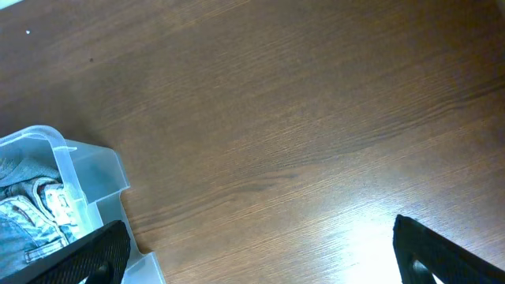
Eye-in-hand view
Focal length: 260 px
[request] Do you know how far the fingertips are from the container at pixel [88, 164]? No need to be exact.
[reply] 28 centimetres
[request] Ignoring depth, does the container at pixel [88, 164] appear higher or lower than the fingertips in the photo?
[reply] higher
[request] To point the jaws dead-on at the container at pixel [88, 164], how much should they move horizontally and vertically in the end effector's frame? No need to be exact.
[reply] left: 19 centimetres; down: 8 centimetres
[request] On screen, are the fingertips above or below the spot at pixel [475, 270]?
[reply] above
